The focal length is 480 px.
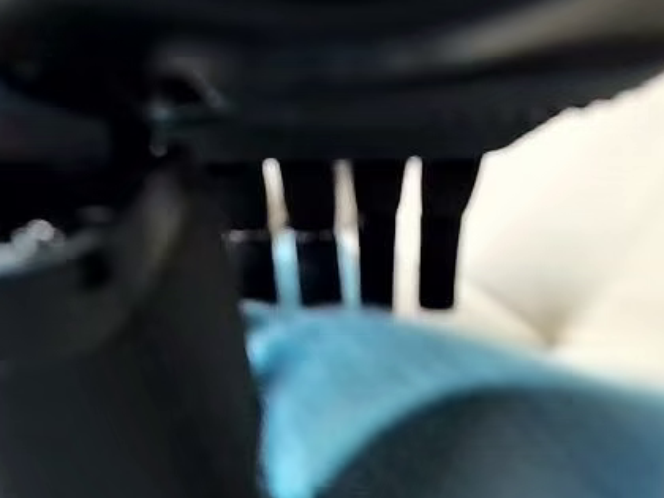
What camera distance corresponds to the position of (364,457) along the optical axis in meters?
0.089

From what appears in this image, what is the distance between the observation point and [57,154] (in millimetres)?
59

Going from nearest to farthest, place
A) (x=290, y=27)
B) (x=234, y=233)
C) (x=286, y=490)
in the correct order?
(x=290, y=27) < (x=286, y=490) < (x=234, y=233)

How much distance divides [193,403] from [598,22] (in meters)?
0.068

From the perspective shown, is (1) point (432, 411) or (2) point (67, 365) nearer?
(2) point (67, 365)

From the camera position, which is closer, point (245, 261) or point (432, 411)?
point (432, 411)

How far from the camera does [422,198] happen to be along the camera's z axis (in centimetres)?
11.5

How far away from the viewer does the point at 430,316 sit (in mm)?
140

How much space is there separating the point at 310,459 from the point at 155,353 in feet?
0.132

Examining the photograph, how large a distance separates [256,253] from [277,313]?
0.018m

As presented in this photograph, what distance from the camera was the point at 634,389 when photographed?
0.108m

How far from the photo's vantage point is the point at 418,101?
6.1cm

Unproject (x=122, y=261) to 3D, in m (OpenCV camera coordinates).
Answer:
(-0.024, 0.002, 0.057)

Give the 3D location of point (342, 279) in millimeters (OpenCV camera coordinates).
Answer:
(3, 8, 126)

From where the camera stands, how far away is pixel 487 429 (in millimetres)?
92

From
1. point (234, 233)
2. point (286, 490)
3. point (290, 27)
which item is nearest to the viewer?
point (290, 27)

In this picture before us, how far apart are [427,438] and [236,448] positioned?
0.038 metres

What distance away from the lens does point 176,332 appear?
64mm

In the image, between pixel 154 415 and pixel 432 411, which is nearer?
pixel 154 415

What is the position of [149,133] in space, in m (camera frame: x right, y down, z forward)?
(-0.023, -0.015, 0.062)

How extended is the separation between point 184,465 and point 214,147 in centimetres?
4.5

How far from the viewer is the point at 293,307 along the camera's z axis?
0.396 feet

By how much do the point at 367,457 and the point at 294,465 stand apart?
1.4 centimetres
